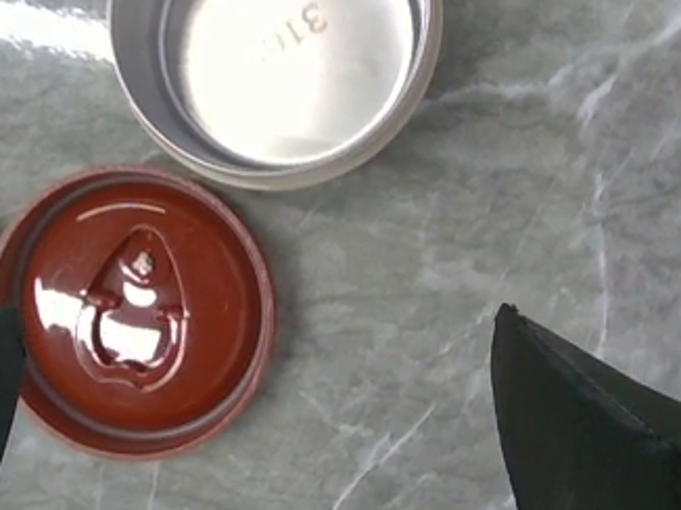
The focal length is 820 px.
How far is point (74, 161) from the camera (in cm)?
34.2
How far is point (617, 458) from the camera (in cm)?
9.2
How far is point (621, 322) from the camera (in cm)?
31.6
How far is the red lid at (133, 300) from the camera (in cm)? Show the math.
True size ≈ 11.7 cm
Opposite edges: (89, 172), (185, 449)
Apparent size = sqrt((185 - 89)^2 + (449 - 172)^2) = 293 px
Depth = focal length * true size / apparent size = 820 * 11.7 / 293 = 32.7 cm
